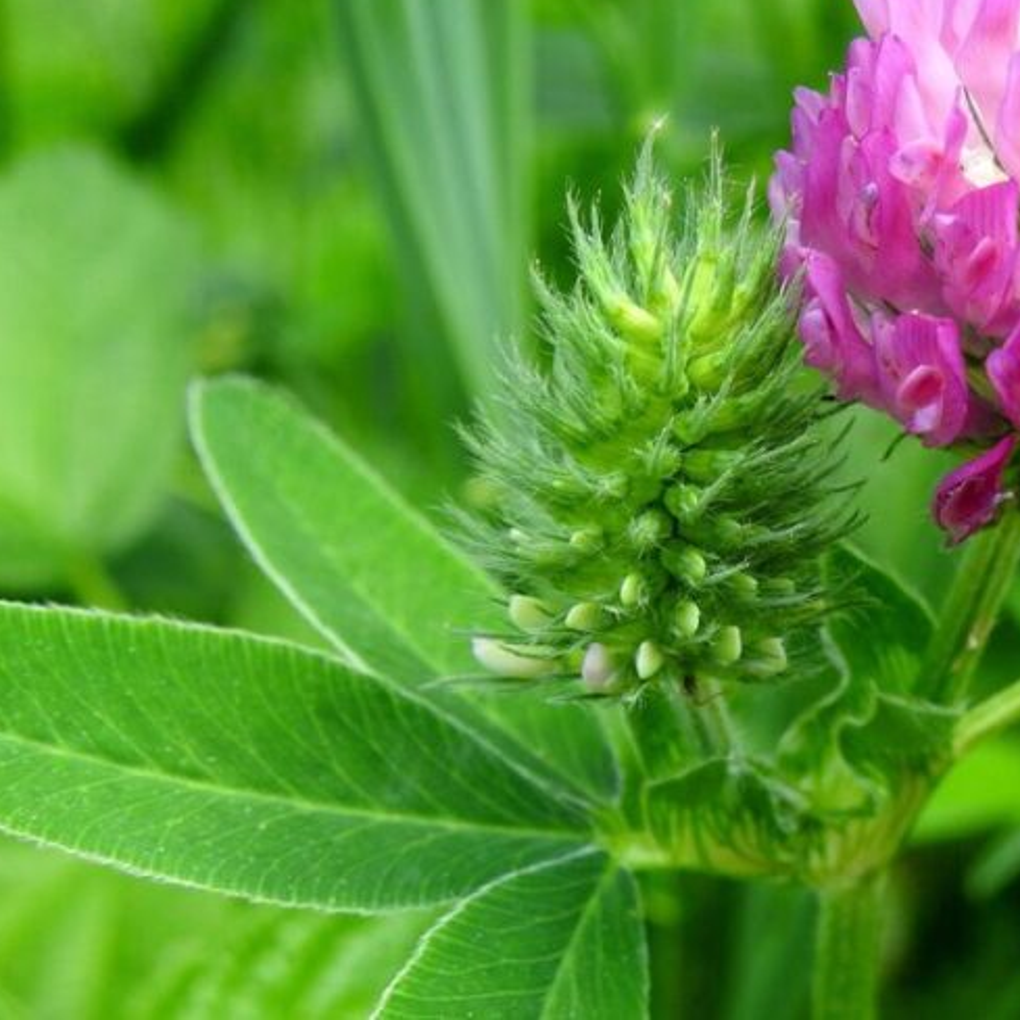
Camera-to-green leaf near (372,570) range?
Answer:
16.3 cm.
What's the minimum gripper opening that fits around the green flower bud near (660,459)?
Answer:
1.4 cm.
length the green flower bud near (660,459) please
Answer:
2.0 cm.
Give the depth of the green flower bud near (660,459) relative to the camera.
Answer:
13.3 cm.
